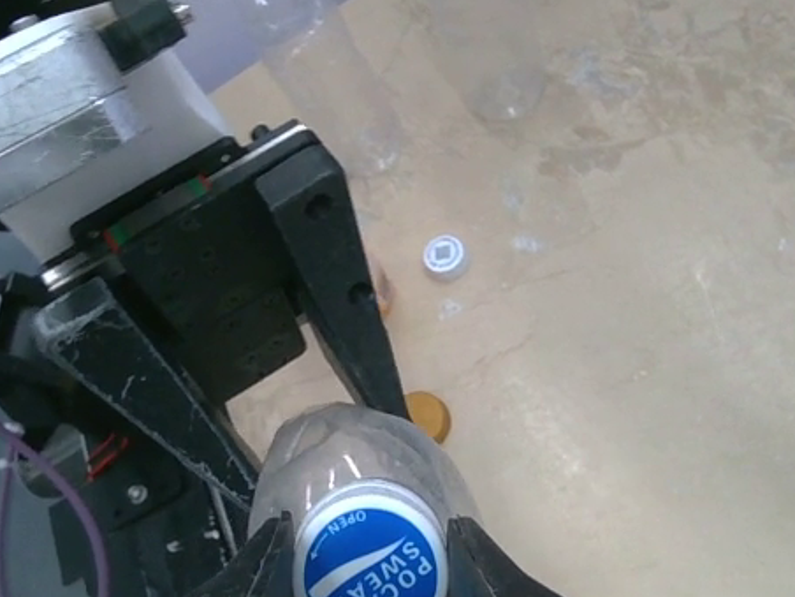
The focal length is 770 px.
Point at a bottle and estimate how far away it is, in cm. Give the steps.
Position in the image: (322, 73)
Edges: (271, 71), (345, 27)
Size in pixels = √((345 - 271)² + (71 - 27)²) = 86 px
Physical size ≈ 5.8 cm
Depth = focal length × physical size / size in pixels = 770 × 5.8 / 86 = 51.9 cm
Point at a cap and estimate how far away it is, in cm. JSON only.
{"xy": [368, 553], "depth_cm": 12.4}
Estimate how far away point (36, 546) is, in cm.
58.2
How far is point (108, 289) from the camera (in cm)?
18.9
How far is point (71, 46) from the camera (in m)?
0.140
